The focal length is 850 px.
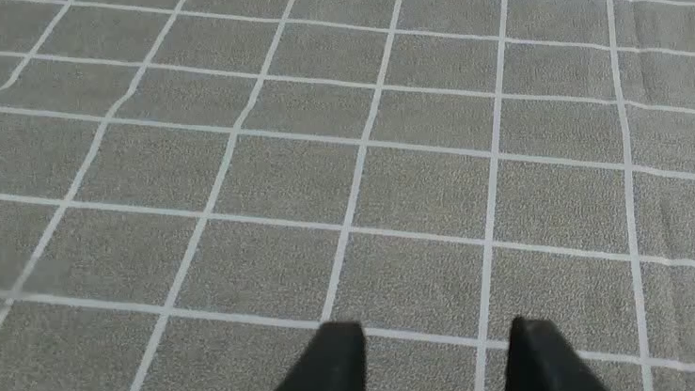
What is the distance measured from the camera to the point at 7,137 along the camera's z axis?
327 millimetres

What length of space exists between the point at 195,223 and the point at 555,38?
0.177 m

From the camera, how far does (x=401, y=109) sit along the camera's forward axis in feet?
1.091

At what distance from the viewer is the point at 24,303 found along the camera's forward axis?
272mm

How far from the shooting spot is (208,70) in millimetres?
353

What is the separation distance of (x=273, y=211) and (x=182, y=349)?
2.34 inches

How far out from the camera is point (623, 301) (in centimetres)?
26.5

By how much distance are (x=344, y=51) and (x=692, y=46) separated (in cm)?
15.1

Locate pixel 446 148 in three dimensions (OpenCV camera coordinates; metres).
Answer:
(0.037, -0.018, 0.316)

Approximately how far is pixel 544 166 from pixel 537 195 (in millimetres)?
15

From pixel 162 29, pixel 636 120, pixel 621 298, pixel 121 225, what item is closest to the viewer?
pixel 621 298

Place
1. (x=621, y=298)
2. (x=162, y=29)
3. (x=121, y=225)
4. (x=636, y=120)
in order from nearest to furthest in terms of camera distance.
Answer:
(x=621, y=298)
(x=121, y=225)
(x=636, y=120)
(x=162, y=29)

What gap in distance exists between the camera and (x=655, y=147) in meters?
0.314

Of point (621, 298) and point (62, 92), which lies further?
point (62, 92)

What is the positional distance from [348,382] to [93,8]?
12.88 inches

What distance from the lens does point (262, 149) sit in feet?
1.044

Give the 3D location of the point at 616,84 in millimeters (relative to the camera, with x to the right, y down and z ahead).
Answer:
(110, -46, 341)

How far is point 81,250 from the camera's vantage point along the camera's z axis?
287 mm

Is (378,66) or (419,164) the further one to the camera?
(378,66)

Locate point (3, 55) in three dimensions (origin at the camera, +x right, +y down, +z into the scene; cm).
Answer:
(-14.3, -5.9, 36.4)

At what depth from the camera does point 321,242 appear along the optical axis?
0.937 ft

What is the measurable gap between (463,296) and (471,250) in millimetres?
20

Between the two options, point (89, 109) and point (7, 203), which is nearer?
point (7, 203)
